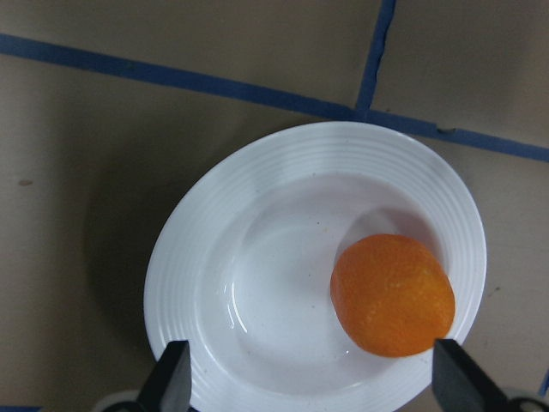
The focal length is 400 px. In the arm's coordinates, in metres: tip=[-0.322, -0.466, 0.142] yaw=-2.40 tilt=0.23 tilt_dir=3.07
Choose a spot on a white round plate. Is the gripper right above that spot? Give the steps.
White round plate: pixel (249, 248)
Spot straight below the gripper: (272, 258)
Error right in the image ≈ -0.015 m
Error up in the image ≈ 0.009 m
Image right, in the arm's axes = (cos(yaw), sin(yaw)) = (cos(-2.40), sin(-2.40)) = (-0.737, -0.675)
Image up, in the arm's axes = (-sin(yaw), cos(yaw)) = (0.675, -0.737)
Move = error right × image right + error up × image up = -0.015 × (-0.737, -0.675) + 0.009 × (0.675, -0.737) = (0.017, 0.003) m
Target = tip + move = (-0.322, -0.466) + (0.017, 0.003) = (-0.305, -0.463) m
Distance to move = √(0.017² + 0.003²) = 0.017 m
Lined up (within 0.02 m)? 0.017 < 0.02, so yes
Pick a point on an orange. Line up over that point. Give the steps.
Orange: pixel (391, 293)
Spot straight below the gripper: (272, 258)
Error right in the image ≈ 0.059 m
Error up in the image ≈ -0.007 m
Image right, in the arm's axes = (cos(yaw), sin(yaw)) = (cos(-2.40), sin(-2.40)) = (-0.737, -0.675)
Image up, in the arm's axes = (-sin(yaw), cos(yaw)) = (0.675, -0.737)
Move = error right × image right + error up × image up = 0.059 × (-0.737, -0.675) + (-0.007) × (0.675, -0.737) = (-0.048, -0.035) m
Target = tip + move = (-0.322, -0.466) + (-0.048, -0.035) = (-0.370, -0.501) m
Distance to move = √((-0.048)² + (-0.035)²) = 0.059 m
Already lined up (within 0.02 m)? 0.059 ≥ 0.02, so no
